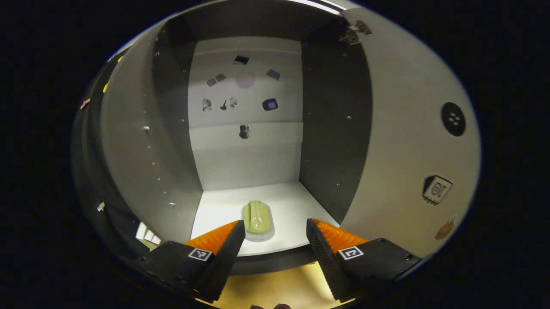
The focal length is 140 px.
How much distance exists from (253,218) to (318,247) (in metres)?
0.216

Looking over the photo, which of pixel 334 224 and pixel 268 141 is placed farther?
pixel 268 141

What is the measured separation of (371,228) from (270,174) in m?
0.374

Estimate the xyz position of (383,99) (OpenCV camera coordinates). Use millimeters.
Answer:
(153, -91, 131)

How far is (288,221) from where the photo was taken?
30.2 cm

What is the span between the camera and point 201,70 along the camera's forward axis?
1.014 ft

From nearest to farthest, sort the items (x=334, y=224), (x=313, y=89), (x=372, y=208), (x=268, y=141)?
(x=372, y=208), (x=334, y=224), (x=313, y=89), (x=268, y=141)

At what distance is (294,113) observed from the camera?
43.6cm

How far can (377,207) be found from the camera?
151 millimetres

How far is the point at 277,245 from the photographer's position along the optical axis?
0.760 feet

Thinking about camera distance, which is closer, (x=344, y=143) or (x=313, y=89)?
(x=344, y=143)

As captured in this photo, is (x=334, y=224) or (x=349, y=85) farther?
(x=334, y=224)

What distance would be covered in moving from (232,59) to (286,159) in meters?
0.433

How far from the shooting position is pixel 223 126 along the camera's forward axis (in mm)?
383

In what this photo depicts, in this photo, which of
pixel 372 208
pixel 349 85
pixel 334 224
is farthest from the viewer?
pixel 334 224

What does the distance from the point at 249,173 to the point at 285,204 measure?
171 millimetres

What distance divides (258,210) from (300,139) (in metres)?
0.292

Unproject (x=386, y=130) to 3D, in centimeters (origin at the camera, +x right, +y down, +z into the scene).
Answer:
(15.4, -4.1, 13.8)

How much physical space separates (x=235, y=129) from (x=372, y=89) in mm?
367

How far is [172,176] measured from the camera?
235mm

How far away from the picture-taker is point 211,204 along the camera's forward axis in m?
0.362

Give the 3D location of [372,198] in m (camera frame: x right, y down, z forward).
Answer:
(0.152, 0.075, 0.164)

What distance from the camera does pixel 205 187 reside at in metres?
0.428
